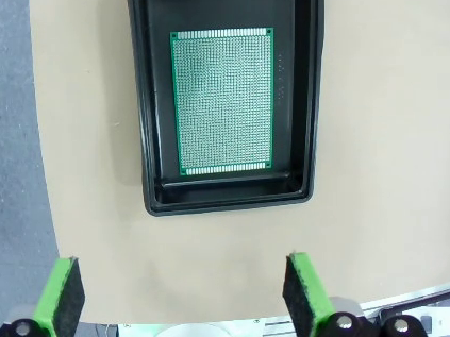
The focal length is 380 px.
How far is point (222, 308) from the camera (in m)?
0.39
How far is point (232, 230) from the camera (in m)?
0.35
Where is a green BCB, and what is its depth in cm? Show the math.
Location: (226, 102)
Opposite edges: (221, 29), (230, 171)
Size in the image = sqrt((230 - 221)^2 + (171 - 29)^2) = 142 px
Physical size ≈ 11.8 cm
Distance from the camera = focal length * physical size / size in the image = 380 * 11.8 / 142 = 31.6 cm
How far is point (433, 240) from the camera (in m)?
0.38
